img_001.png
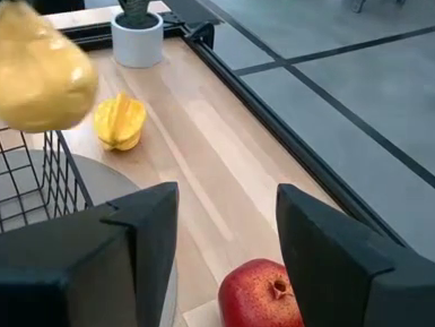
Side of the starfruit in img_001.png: left.
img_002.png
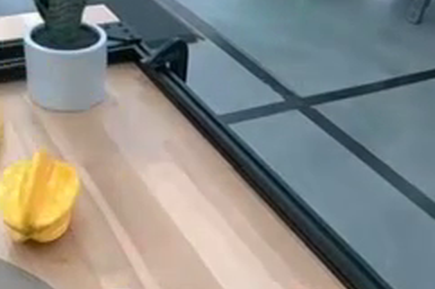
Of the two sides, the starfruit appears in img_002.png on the left.
